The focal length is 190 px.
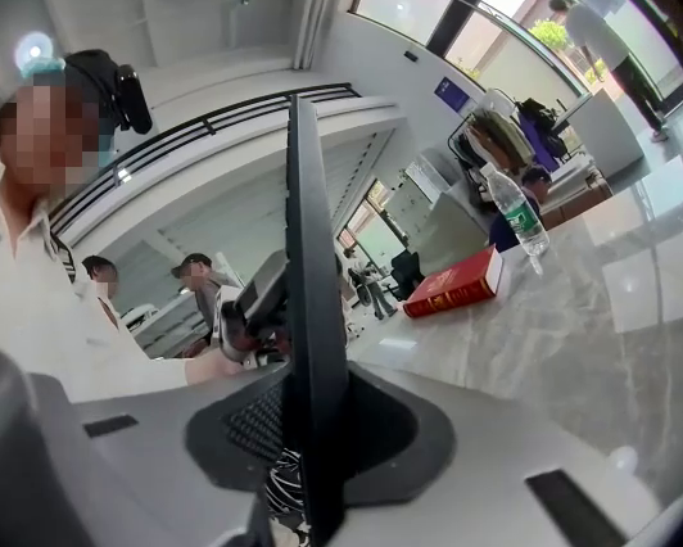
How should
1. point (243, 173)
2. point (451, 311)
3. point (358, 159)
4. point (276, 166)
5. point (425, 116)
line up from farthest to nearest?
point (358, 159) > point (425, 116) > point (276, 166) > point (243, 173) > point (451, 311)

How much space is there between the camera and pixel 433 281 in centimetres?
59.4

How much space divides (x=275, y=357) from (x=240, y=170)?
204.4cm

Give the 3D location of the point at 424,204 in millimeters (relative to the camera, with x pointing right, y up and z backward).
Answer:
(1357, 1096, -2955)

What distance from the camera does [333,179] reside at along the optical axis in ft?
11.91

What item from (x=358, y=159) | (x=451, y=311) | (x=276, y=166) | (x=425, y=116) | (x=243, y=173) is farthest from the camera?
(x=358, y=159)

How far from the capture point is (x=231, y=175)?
160.7 centimetres

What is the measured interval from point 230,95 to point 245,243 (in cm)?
259.8

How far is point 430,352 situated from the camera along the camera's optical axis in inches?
14.92

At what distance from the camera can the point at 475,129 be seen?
68.73 inches

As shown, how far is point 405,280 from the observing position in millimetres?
2855

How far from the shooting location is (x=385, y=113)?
2.44 metres

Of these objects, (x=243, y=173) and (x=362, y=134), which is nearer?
(x=243, y=173)

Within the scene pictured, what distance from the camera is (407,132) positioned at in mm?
2736

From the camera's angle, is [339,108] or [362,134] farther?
[362,134]

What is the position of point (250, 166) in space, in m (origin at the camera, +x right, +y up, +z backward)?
(-0.905, 1.097, -1.682)

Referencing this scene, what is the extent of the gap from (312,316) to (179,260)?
9.792 ft

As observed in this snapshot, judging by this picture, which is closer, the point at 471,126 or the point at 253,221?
the point at 471,126

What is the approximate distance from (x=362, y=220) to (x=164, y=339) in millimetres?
4821

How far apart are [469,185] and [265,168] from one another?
104.48 inches

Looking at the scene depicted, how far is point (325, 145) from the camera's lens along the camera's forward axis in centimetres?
217.1

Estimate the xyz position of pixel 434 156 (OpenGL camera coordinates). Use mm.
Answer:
(1443, 1747, -2544)

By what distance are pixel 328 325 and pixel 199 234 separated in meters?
3.04
